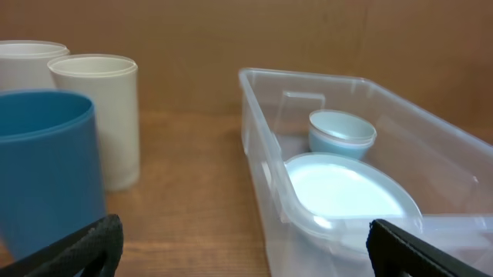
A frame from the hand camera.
Operator: To move the container seen at (428, 155) off the picture by the shortest route, should it be slid left or right?
Robot: right
Operator: Suppose the picture is rotated 270 degrees clockwise. Is the blue cup seen at (51, 196) then in the top or bottom half?
Robot: bottom
Operator: Which way should the gripper move sideways to bump into the blue cup seen at (51, 196), right or left, from the camera's view?
Robot: left
